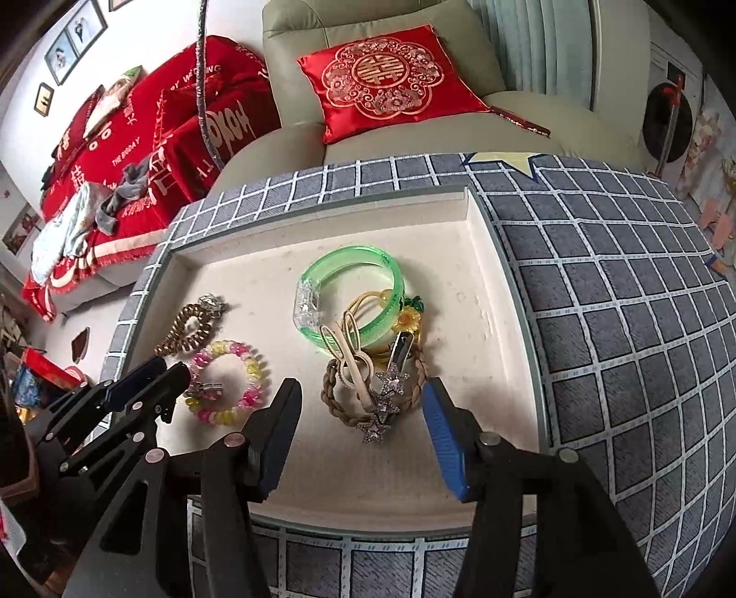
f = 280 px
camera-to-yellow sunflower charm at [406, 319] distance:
16.2 centimeters
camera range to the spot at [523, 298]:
16.7 centimeters
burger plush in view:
Nope
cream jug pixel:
Not in the image
